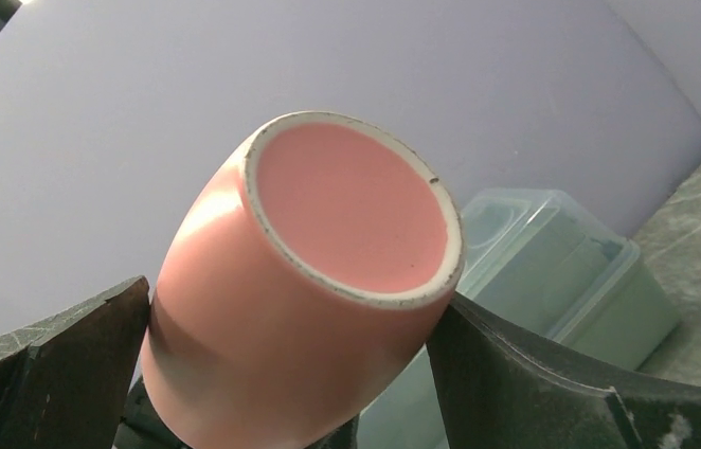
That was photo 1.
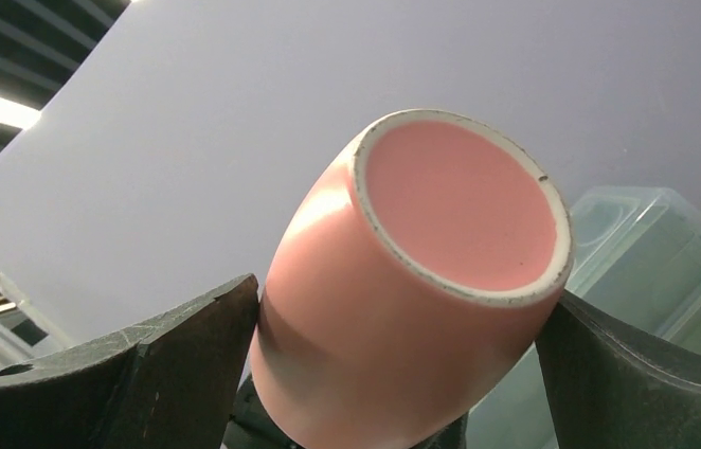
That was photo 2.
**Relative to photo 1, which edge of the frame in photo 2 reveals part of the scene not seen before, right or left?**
left

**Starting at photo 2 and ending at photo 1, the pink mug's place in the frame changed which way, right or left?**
left

